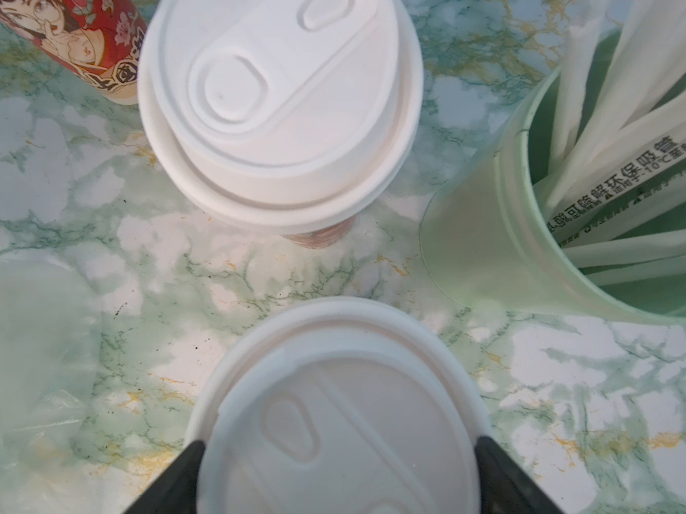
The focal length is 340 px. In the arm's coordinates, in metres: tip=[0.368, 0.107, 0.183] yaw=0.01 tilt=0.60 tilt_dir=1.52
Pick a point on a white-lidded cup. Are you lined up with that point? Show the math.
White-lidded cup: at (279, 80)
Where the gripper would land if lowered straight down: (333, 459)
Gap right in the image ≈ -0.017 m
Gap up in the image ≈ 0.100 m
Image right, in the arm's axes = (cos(yaw), sin(yaw)) = (cos(0.01), sin(0.01)) = (1.000, 0.010)
Image up, in the arm's axes = (-sin(yaw), cos(yaw)) = (-0.010, 1.000)
Move = gap right · image right + gap up · image up = -0.017 · (1.000, 0.010) + 0.100 · (-0.010, 1.000) = (-0.018, 0.100) m
Target = tip + move = (0.368, 0.107) + (-0.018, 0.100) = (0.350, 0.207) m
Distance to move = √((-0.018)² + 0.100²) = 0.102 m
Lined up (within 0.02 m)? 0.102 ≥ 0.02, so no
